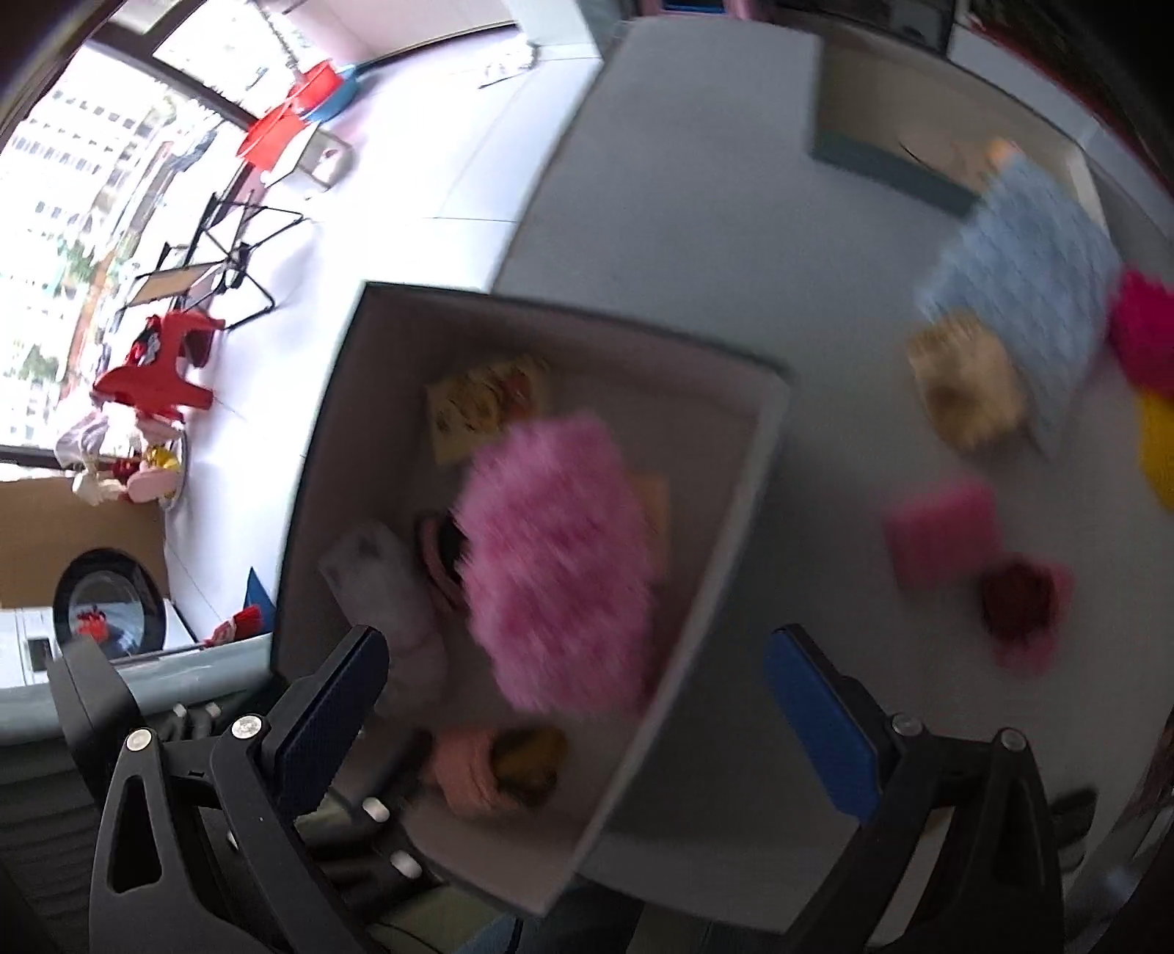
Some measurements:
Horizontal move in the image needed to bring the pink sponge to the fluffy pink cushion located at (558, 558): left.
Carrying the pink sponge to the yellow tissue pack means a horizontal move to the left in the frame.
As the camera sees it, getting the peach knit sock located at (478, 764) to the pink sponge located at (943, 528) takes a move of 0.242 metres to the right, 0.127 metres up and 0.034 metres back.
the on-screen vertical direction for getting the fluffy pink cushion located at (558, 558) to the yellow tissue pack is up
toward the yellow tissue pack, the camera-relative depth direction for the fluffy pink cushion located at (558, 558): farther
